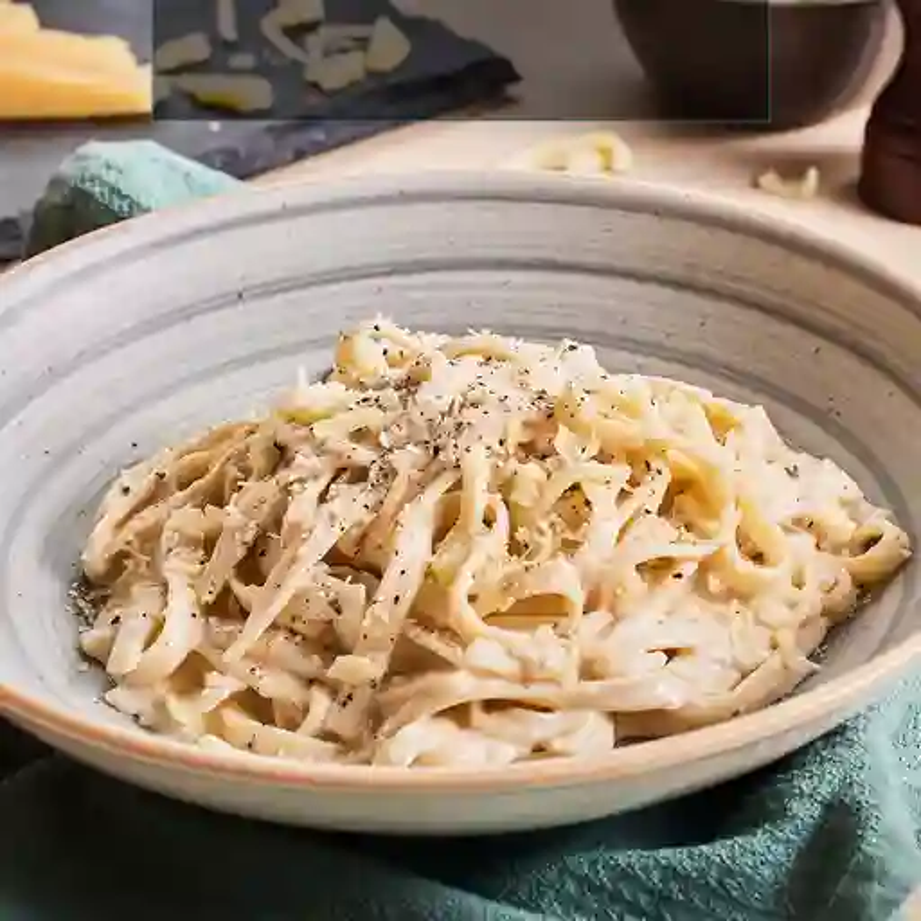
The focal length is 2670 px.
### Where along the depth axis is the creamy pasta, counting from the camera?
563 mm

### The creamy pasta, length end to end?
175 mm

